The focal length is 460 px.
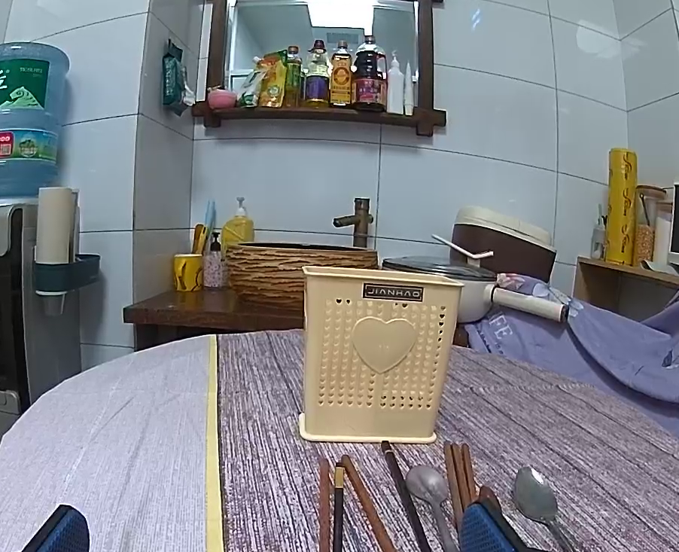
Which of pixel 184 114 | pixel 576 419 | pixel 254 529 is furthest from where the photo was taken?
pixel 184 114

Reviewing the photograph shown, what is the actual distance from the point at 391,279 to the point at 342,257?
65.4 centimetres

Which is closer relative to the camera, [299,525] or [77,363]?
[299,525]

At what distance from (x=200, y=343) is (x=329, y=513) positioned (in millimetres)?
435

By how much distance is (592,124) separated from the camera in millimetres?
1381

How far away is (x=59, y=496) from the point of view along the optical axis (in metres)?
0.260

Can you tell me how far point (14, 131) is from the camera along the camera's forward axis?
2.671 ft

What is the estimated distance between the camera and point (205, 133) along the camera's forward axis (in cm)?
142.1

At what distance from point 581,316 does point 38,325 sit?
3.979 ft

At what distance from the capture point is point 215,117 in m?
1.383

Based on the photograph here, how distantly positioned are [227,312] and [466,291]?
52.9 cm

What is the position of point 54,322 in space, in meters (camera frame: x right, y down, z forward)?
(-0.668, 0.085, 0.940)

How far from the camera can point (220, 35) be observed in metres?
1.358

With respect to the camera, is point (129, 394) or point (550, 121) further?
point (550, 121)

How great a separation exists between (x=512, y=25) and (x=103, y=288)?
1535 millimetres

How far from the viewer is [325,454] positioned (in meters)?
0.379

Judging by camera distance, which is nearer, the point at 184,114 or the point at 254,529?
the point at 254,529

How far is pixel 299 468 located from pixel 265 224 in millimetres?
1156

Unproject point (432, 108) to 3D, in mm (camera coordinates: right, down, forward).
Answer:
(297, -529, 1364)

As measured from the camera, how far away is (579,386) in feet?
2.093

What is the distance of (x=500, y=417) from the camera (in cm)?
49.4

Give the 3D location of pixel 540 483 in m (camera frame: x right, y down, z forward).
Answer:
(0.163, 0.152, 0.311)

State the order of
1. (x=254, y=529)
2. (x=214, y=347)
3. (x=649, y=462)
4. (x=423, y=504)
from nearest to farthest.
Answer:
(x=254, y=529), (x=423, y=504), (x=649, y=462), (x=214, y=347)
